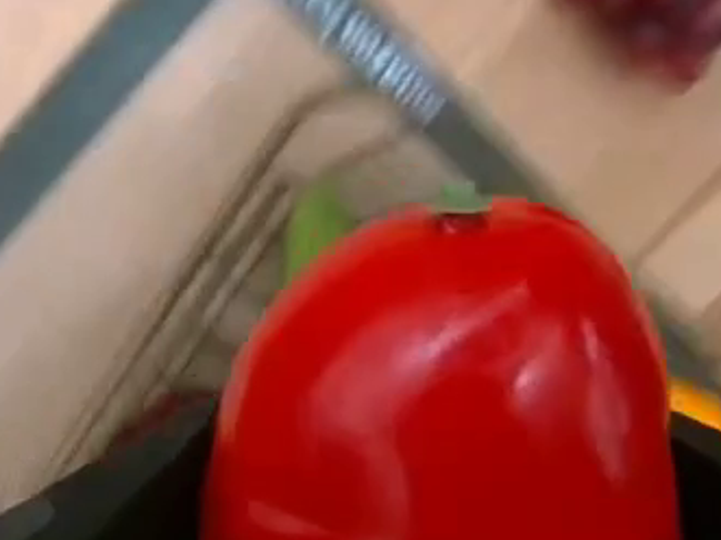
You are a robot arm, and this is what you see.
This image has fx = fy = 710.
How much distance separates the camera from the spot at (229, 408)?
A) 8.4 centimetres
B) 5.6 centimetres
A

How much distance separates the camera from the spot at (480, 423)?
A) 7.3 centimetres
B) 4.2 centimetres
A

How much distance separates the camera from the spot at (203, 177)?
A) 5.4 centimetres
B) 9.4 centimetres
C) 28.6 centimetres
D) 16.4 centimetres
C

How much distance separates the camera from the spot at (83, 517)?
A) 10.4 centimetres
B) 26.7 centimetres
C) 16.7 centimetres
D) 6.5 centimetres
D

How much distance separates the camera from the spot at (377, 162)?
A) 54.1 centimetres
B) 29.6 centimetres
B

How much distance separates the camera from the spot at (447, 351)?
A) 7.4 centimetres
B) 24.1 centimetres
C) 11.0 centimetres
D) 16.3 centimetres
A

